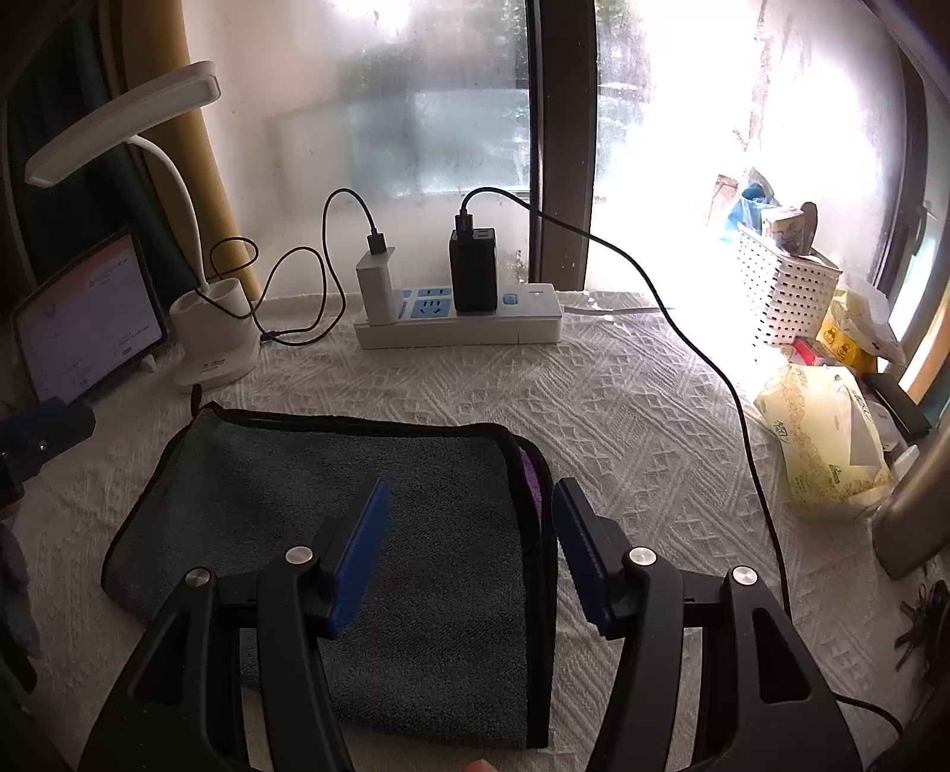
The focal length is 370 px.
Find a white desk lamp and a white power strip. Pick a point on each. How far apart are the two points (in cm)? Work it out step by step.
White desk lamp: at (222, 347), depth ≈ 31.9 cm
White power strip: at (529, 309), depth ≈ 31.7 cm
Offset across the image ≈ 31.3 cm
Depth offset = 31.9 - 31.7 = 0.2 cm
Straight-line distance = √(offset across the image² + depth offset²) = √(31.3² + 0.2²) = 31.3 cm
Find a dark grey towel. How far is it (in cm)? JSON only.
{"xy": [446, 652], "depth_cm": 13.1}
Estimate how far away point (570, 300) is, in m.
0.369
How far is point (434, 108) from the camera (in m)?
0.365
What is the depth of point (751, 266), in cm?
26.5
